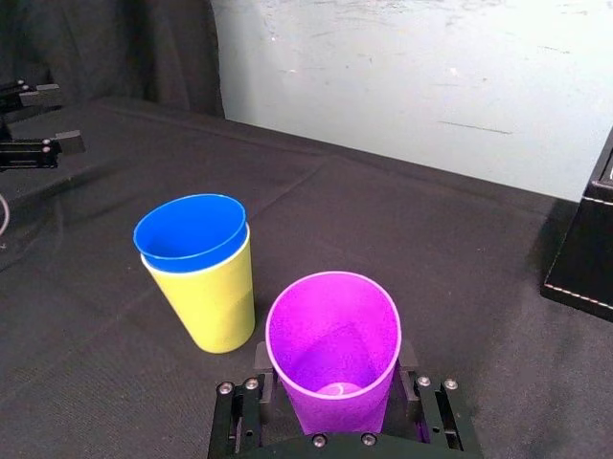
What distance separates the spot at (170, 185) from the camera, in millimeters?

452

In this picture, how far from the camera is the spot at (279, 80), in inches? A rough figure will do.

34

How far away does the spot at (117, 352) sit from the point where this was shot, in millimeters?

261

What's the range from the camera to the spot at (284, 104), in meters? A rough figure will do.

0.89

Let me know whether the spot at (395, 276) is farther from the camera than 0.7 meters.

No.

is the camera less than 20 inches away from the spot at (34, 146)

Yes.

